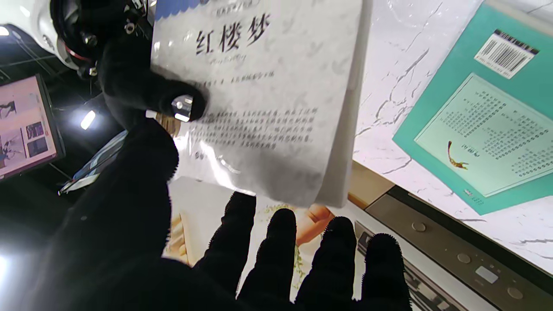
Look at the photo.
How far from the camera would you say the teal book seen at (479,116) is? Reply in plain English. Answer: The camera is 8.5 inches from the teal book seen at (479,116).
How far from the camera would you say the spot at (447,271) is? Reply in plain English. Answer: The camera is 17.5 inches from the spot at (447,271).
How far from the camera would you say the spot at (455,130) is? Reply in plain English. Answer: The camera is 9.8 inches from the spot at (455,130).
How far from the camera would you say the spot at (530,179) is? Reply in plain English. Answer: The camera is 8.4 inches from the spot at (530,179).
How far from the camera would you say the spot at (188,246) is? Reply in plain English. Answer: The camera is 32.5 inches from the spot at (188,246).
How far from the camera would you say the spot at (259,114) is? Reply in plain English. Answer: The camera is 4.7 inches from the spot at (259,114).
